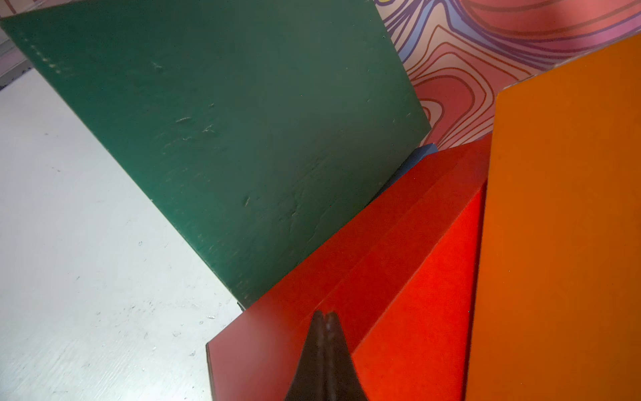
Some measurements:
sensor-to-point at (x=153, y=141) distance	16.2 cm
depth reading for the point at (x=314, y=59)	24.2 cm
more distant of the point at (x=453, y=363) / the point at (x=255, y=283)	the point at (x=255, y=283)
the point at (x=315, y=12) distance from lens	24.8 cm
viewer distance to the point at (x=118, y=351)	22.8 cm
